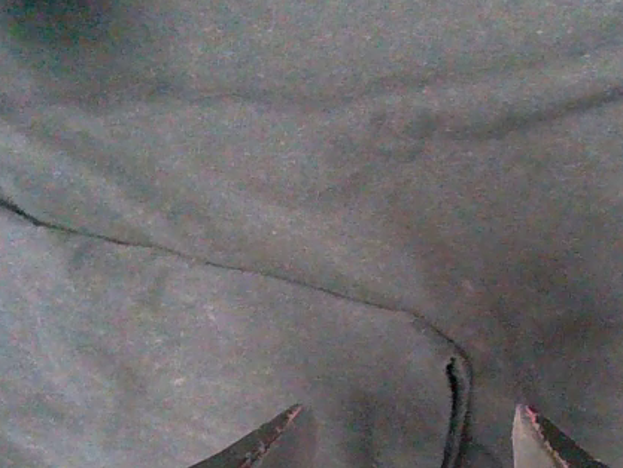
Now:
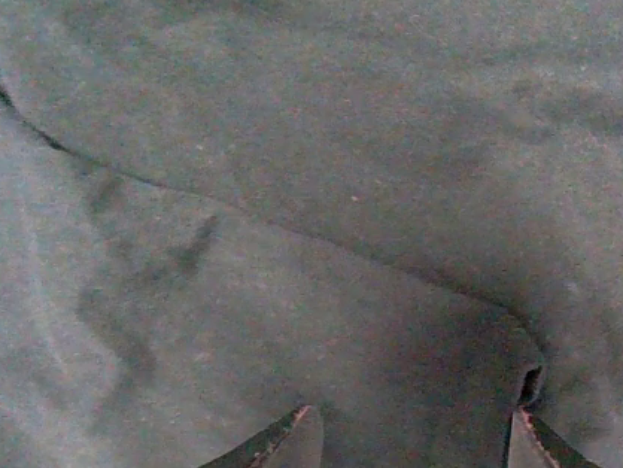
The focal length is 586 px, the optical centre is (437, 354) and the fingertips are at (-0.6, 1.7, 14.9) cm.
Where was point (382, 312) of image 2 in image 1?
[311, 327]
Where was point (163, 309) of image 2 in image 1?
[141, 344]
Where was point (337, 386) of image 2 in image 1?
[287, 396]
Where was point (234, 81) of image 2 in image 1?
[159, 153]
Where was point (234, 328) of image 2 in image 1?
[198, 355]
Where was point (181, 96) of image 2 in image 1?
[122, 171]
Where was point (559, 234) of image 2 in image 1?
[446, 238]
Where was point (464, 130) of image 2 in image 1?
[343, 161]
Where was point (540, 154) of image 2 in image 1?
[415, 170]
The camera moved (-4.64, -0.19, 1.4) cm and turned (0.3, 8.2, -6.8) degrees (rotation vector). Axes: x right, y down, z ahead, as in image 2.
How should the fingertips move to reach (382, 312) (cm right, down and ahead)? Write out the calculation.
Match in image 1: (311, 327)
Lens distortion: small
Without the rotation = (311, 327) rotated by (-0.3, -8.2, 6.8) degrees = (224, 309)
Disparity in x = 224 - 382 = -158 px
Pixels from centre = 224 - 437 = -213 px
Depth = (focal length · move right - pixels from centre · move ahead) / disparity = (586 · (-4.64) - (-213) · 1.4) / (-158) = (-2719.04 - (-298.2)) / (-158) = -2420.84 / (-158) = 15.3 cm
Right of the camera = (x - centre x) · depth / focal length = (382 - 437) · 15.3 / 586 = -1.4 cm
Down from the camera = (y - centre y) · depth / focal length = (312 - 354) · 15.3 / 586 = -1.1 cm
Offset = (right, down, depth) - fingertips = (-1.4, -1.1, 15.3) - (-0.6, 1.7, 14.9) = (-0.8, -2.8, 0.4) cm
If I closed now, would that point be between the fingertips? no
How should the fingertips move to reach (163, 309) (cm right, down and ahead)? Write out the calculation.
Match in image 1: (141, 344)
Lens distortion: small
Without the rotation = (141, 344) rotated by (-0.3, -8.2, 6.8) degrees = (30, 303)
Disparity in x = 30 - 163 = -133 px
Pixels from centre = 30 - 437 = -407 px
Depth = (focal length · move right - pixels from centre · move ahead) / disparity = (586 · (-4.64) - (-407) · 1.4) / (-133) = (-2719.04 - (-569.8)) / (-133) = -2149.24 / (-133) = 16.2 cm
Right of the camera = (x - centre x) · depth / focal length = (163 - 437) · 16.2 / 586 = -7.6 cm
Down from the camera = (y - centre y) · depth / focal length = (309 - 354) · 16.2 / 586 = -1.2 cm
Offset = (right, down, depth) - fingertips = (-7.6, -1.2, 16.2) - (-0.6, 1.7, 14.9) = (-7.0, -2.9, 1.3) cm
If I closed now, would that point be between the fingertips? no
